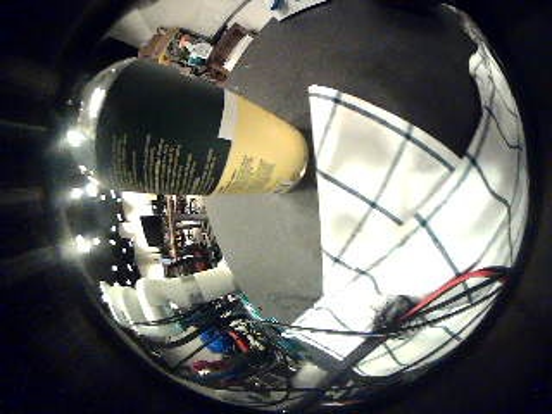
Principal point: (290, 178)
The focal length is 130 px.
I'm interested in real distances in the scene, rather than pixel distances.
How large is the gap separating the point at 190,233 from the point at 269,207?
4.23 m

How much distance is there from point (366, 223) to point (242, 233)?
0.561ft

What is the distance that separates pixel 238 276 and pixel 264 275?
8.3 centimetres

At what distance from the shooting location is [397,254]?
5.7cm

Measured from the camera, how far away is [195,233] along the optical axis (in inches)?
104.59

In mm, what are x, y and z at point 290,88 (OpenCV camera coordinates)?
(-5, -112, 152)

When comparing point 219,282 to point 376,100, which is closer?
point 376,100

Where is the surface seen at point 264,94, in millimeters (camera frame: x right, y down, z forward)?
(-47, -127, 183)

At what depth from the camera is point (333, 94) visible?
0.09 m

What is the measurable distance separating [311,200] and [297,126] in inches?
3.17

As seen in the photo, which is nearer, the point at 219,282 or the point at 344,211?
the point at 344,211

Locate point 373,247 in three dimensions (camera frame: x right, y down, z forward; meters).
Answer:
(0.054, 0.050, 0.072)

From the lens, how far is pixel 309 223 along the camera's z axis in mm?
117

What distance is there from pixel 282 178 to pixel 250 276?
0.17 metres

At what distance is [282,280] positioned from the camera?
0.13 metres

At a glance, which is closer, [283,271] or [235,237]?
[283,271]

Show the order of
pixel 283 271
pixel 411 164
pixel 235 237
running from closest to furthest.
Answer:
pixel 411 164 → pixel 283 271 → pixel 235 237

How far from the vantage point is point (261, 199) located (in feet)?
0.52

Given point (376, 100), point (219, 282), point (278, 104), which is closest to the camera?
point (376, 100)

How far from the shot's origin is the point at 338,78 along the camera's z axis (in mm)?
114

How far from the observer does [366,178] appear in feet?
0.28

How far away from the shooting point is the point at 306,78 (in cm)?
13.9

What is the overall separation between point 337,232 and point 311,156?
7.2 centimetres
